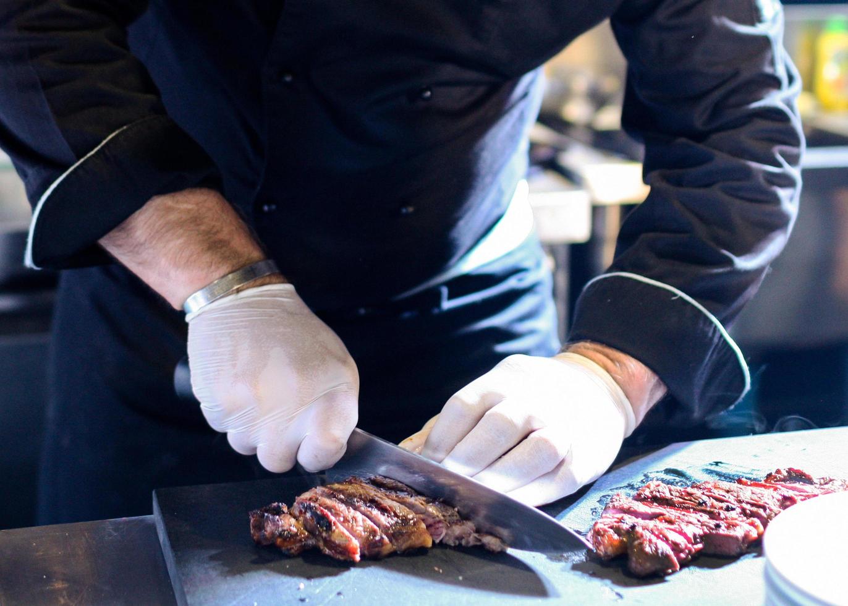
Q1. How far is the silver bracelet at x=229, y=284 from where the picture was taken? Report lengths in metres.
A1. 1.079 m

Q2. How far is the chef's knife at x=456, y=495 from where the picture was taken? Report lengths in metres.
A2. 0.996 m

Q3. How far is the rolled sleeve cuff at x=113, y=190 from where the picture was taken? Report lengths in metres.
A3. 1.053 m

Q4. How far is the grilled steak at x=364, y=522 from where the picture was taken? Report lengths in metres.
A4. 0.963 m

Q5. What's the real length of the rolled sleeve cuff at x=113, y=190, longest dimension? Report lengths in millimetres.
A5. 155 mm

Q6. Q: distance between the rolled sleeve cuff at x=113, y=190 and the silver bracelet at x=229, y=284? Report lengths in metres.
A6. 0.113 m

